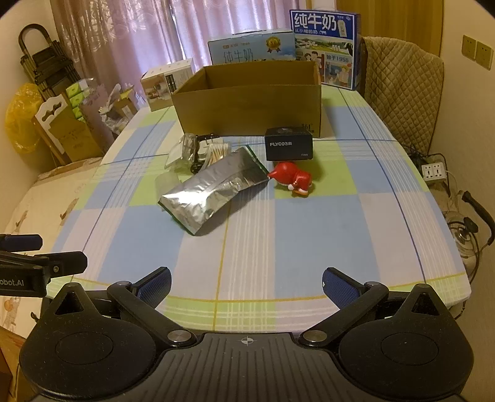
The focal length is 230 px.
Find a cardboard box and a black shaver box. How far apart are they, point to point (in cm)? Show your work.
Cardboard box: at (238, 98), depth: about 43.6 cm
Black shaver box: at (284, 143), depth: about 35.4 cm
Gap across the image: about 14.8 cm
Depth gap = 43.6 - 35.4 = 8.2 cm
Straight-line distance = sqrt(gap across the image^2 + depth gap^2) = sqrt(14.8^2 + 8.2^2) = 16.9 cm
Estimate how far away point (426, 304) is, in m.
0.064
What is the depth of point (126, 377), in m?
0.037
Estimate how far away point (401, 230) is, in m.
0.302
